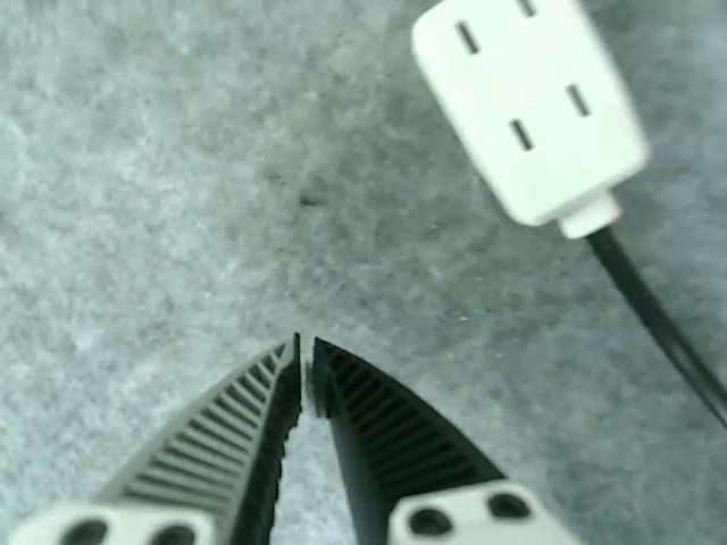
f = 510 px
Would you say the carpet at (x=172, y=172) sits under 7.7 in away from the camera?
Yes.
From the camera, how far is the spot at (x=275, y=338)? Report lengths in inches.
5.5 in.
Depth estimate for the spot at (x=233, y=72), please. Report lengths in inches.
5.0 in.
